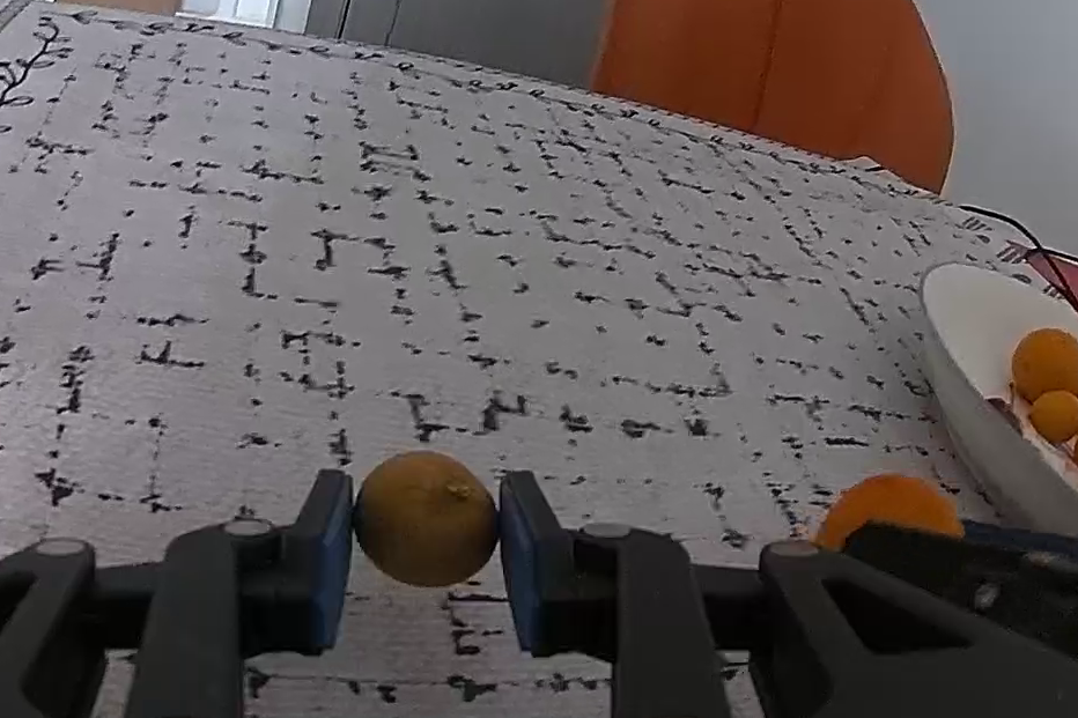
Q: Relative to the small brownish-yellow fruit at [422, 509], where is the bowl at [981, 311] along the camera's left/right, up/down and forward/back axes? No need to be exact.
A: Right by 26 centimetres / up by 2 centimetres / forward by 21 centimetres.
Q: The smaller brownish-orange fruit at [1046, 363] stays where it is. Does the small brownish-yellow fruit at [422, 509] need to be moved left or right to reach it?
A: Right.
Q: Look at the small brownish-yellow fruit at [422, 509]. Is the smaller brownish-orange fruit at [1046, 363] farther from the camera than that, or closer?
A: Farther.
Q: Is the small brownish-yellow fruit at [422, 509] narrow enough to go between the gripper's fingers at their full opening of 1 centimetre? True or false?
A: False.
